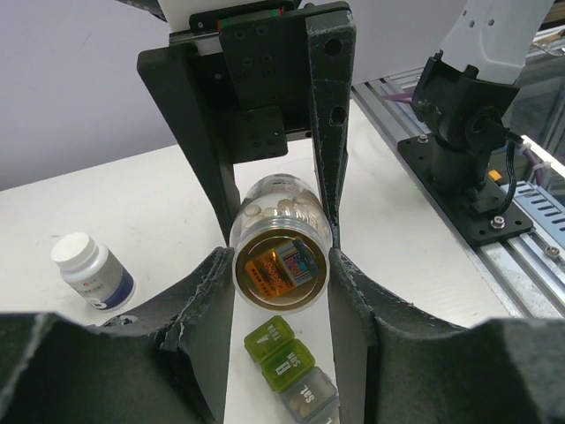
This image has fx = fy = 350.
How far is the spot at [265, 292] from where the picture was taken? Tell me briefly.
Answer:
Looks like 138 mm.
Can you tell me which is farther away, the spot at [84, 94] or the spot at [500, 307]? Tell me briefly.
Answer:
The spot at [84, 94] is further.
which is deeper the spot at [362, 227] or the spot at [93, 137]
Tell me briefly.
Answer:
Looks like the spot at [93, 137].
